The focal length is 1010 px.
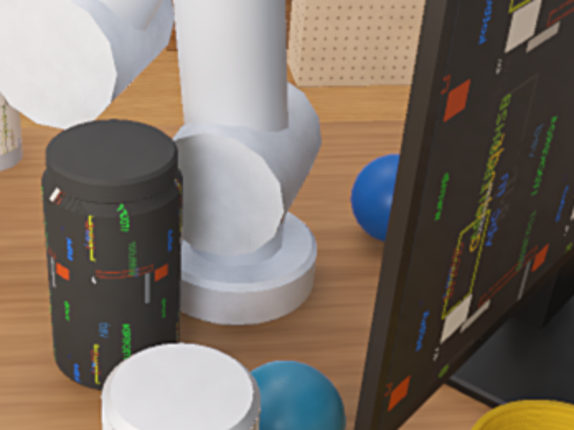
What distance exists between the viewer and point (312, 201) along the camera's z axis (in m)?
0.822

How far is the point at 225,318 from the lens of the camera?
2.203 ft

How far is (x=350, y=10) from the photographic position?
2512 millimetres

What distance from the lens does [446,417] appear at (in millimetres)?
621

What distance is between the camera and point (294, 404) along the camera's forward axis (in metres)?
0.529

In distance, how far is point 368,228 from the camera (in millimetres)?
757

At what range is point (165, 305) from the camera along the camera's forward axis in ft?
1.942

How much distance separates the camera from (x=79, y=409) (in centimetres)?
59.8
